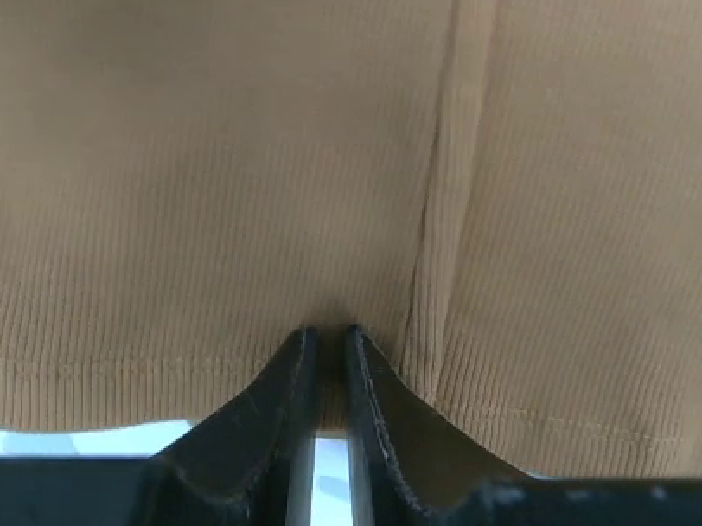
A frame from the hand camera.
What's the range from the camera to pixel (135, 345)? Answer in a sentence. Pixel (135, 345) is at a depth of 14.4 cm.
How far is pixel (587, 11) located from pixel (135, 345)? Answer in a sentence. In the real scene, pixel (587, 11) and pixel (135, 345) are separated by 11.1 cm, point to point.
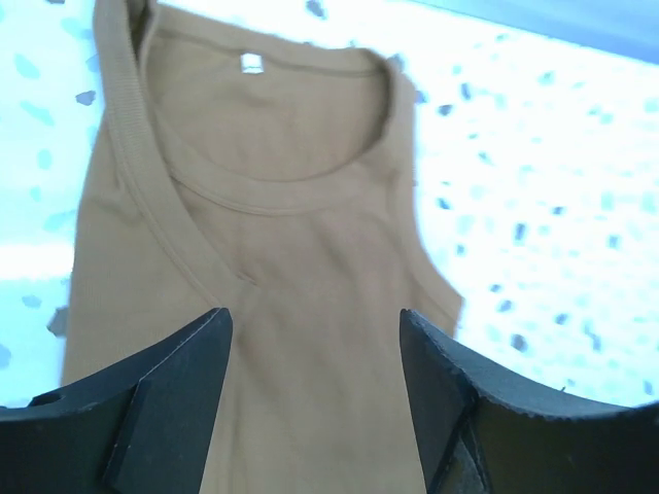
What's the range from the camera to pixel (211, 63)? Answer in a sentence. Pixel (211, 63) is at a depth of 26.7 cm.
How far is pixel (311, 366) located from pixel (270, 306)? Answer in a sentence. In the real scene, pixel (311, 366) and pixel (270, 306) are separated by 5.4 cm, point to point.
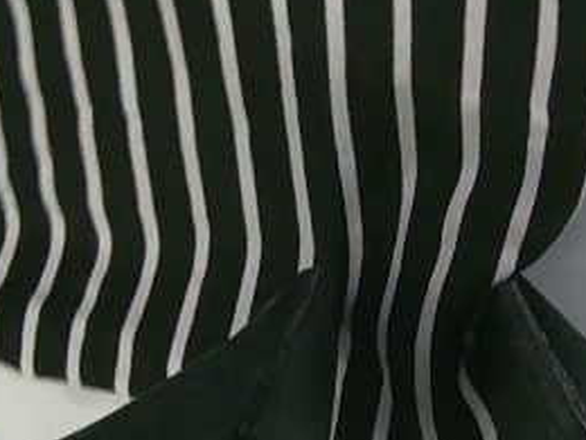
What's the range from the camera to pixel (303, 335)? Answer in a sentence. Pixel (303, 335) is at a depth of 11.5 cm.
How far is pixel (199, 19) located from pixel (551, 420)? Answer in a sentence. In the real scene, pixel (199, 19) and pixel (551, 420) are separated by 9.7 cm, point to point.
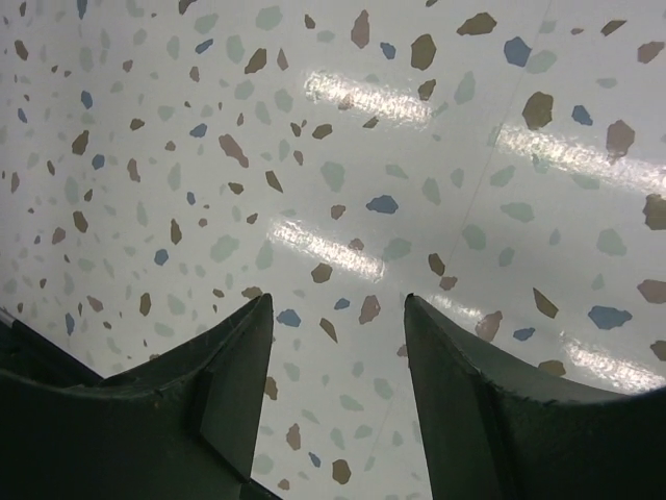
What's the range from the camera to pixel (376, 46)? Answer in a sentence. Pixel (376, 46) is at a depth of 23.9 cm.
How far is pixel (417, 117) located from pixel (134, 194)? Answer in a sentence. In the real scene, pixel (417, 117) and pixel (134, 194) are separated by 23.1 cm, point to point.
